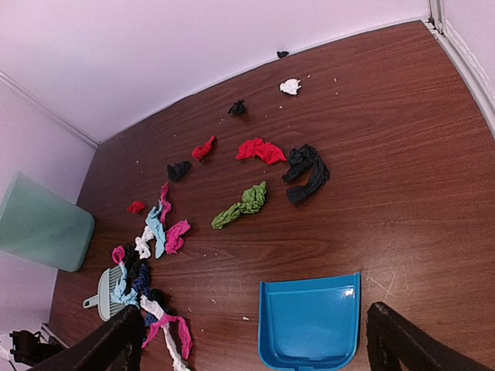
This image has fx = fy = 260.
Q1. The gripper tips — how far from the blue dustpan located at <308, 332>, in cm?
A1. I estimate 22.5 centimeters.

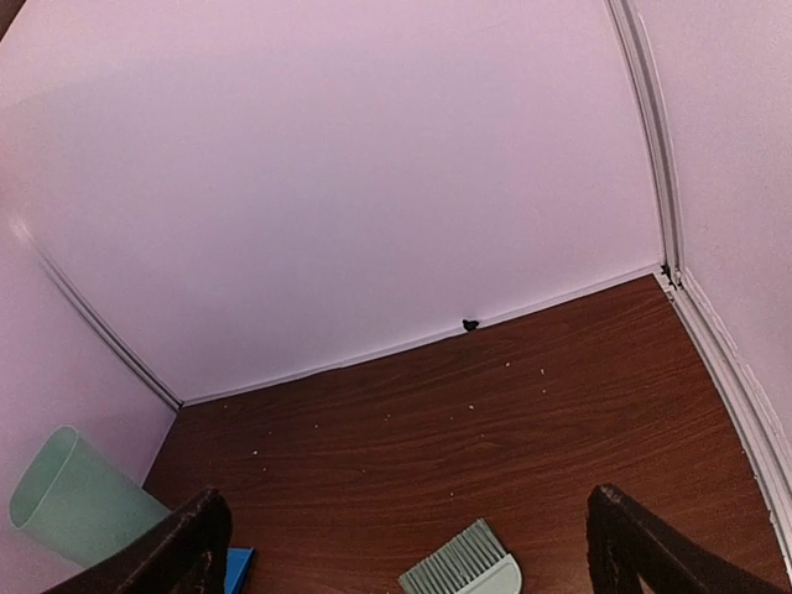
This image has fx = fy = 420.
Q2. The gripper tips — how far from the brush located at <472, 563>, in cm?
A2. I estimate 39.5 centimeters.

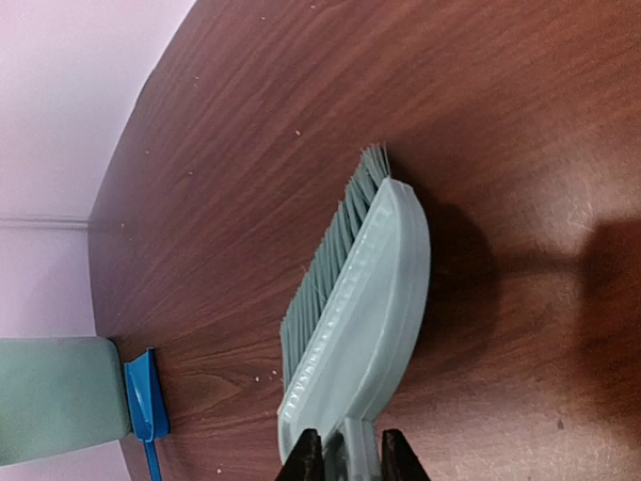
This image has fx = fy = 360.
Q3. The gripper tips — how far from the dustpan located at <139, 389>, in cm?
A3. I estimate 44.8 centimeters.

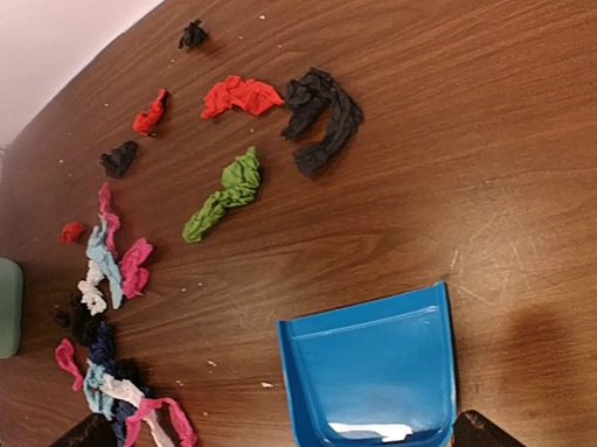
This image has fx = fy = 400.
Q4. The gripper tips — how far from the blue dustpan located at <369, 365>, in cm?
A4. I estimate 18.2 centimeters.

